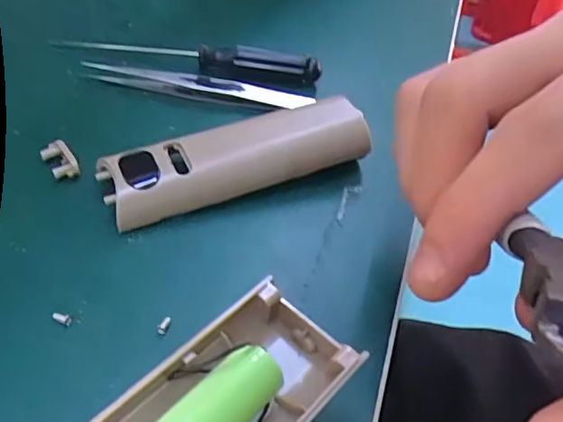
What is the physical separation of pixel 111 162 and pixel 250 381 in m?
0.11

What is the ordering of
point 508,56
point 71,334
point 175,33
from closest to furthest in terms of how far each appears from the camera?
point 508,56, point 71,334, point 175,33

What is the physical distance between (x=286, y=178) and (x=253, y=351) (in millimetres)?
95

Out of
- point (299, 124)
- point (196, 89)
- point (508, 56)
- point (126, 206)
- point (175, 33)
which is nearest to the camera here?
point (508, 56)

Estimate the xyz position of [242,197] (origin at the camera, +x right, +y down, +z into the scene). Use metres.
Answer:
(-0.015, -0.005, 0.204)

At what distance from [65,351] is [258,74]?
160 mm

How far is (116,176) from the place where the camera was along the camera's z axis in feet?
0.64

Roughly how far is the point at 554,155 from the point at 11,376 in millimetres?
152

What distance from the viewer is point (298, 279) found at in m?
0.19

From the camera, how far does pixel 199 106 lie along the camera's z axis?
0.25 meters

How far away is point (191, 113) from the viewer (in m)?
0.25

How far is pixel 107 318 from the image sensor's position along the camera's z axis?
16.8 cm

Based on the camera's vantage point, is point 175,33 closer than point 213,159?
No

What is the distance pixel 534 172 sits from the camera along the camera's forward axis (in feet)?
0.37

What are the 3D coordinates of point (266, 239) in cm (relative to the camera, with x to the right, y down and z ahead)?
(-0.5, 1.1, 19.8)

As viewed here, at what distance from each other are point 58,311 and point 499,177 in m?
0.13

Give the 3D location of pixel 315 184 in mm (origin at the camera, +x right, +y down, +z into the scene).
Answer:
(14, -11, 218)

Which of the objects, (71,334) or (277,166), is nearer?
(71,334)

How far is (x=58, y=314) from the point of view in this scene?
16.4cm

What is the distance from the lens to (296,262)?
0.19 m

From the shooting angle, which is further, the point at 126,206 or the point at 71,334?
the point at 126,206

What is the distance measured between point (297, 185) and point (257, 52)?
0.271 feet

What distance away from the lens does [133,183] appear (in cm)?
19.1
